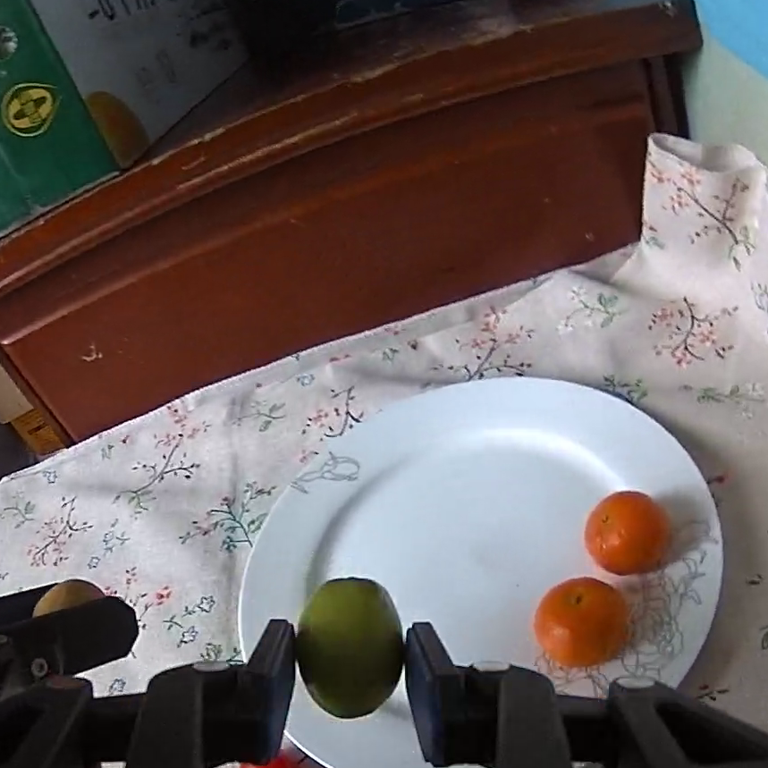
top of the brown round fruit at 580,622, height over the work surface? Around 2.6 cm.
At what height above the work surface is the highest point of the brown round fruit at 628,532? Around 2.9 cm.
